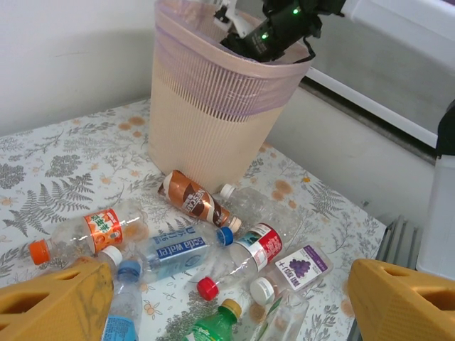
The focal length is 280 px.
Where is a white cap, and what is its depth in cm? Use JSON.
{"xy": [261, 289], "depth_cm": 42.7}
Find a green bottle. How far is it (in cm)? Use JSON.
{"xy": [215, 327], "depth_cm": 35.3}
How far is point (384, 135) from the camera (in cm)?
73.6
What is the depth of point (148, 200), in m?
0.534
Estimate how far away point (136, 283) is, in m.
0.403
